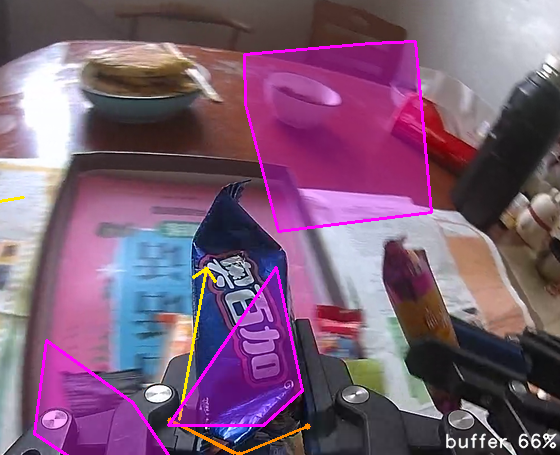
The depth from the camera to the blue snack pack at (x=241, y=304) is 0.08 m.
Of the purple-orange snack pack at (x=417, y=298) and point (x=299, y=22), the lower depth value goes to the purple-orange snack pack at (x=417, y=298).
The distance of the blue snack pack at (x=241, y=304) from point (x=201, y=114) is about 0.44 m.
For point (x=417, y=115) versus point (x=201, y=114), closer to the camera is point (x=201, y=114).
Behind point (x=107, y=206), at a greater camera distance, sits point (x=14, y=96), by 0.10 m.
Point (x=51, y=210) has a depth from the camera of 0.23 m.
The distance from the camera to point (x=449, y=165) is 0.58 m.
